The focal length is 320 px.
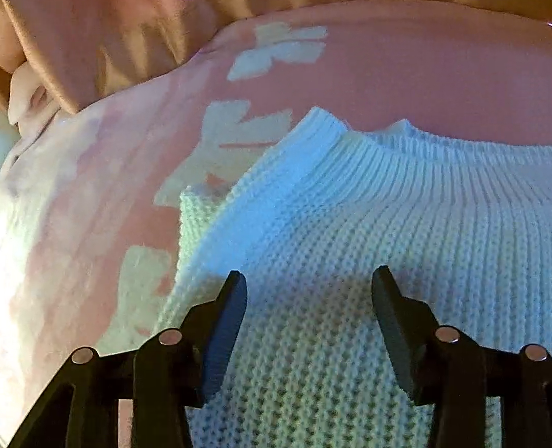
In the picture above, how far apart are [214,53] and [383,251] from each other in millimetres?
292

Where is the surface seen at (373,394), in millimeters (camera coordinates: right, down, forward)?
(32, 60, 93)

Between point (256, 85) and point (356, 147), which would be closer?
point (356, 147)

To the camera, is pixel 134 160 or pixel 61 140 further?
pixel 61 140

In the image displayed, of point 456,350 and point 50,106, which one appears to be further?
point 50,106

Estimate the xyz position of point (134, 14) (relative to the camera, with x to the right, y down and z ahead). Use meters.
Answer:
(-0.157, -0.215, 0.254)

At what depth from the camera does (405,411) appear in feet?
0.282

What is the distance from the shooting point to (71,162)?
0.282 m

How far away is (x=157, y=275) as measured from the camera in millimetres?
190

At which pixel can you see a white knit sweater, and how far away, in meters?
[411, 230], 0.131 meters

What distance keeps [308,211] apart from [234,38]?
0.857ft

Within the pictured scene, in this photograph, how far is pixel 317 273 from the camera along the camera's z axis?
0.128 metres

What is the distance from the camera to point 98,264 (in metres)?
0.209

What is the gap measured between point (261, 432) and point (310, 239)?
0.084 m

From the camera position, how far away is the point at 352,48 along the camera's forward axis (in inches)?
10.22

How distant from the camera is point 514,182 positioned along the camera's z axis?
0.440 feet

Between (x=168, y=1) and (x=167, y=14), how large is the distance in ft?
0.052

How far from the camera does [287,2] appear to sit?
0.267 meters
